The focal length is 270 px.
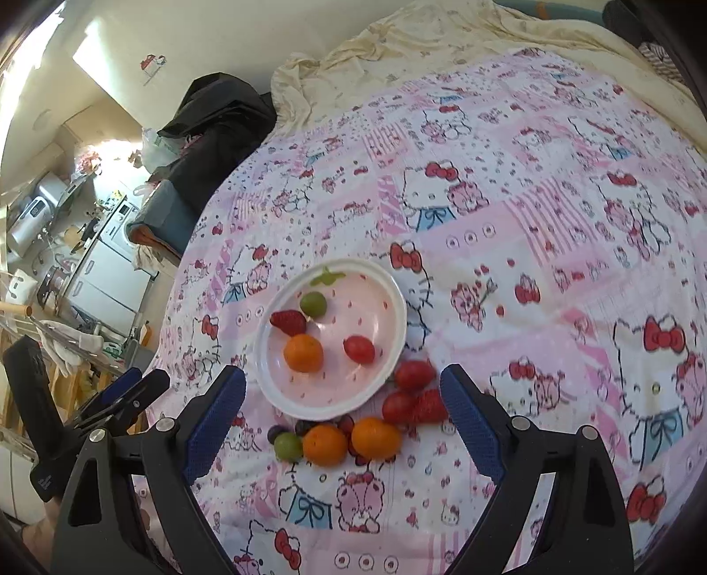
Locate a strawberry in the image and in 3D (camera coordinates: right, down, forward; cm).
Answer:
(288, 322), at (-6.5, 3.4, 32.6)

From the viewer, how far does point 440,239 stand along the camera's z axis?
11.42 inches

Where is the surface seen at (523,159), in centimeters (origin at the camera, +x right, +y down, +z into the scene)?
(24.6, -18.2, 27.6)

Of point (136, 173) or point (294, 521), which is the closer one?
point (294, 521)

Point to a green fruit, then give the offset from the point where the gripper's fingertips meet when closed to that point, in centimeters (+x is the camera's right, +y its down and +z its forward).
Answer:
(288,445), offset (-5.7, 12.0, 11.8)

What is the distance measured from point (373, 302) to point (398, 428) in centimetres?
14.6

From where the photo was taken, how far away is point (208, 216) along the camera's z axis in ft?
1.789

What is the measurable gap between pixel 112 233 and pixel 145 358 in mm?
1651

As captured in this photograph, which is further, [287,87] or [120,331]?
[120,331]

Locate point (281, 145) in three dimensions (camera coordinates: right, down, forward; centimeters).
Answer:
(-18.7, -45.4, 73.2)

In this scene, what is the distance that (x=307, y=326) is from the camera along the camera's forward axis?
1.137 feet

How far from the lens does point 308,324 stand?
34.8 centimetres

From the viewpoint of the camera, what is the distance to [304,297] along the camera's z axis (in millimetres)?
343

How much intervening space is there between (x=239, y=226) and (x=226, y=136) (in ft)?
2.171

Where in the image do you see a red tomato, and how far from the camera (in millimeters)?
(359, 348), 273 millimeters

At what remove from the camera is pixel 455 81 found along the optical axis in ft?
1.604

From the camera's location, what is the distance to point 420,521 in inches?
6.10

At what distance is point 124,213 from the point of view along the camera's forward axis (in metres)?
2.111

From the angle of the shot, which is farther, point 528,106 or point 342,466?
point 528,106

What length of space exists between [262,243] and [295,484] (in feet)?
1.297
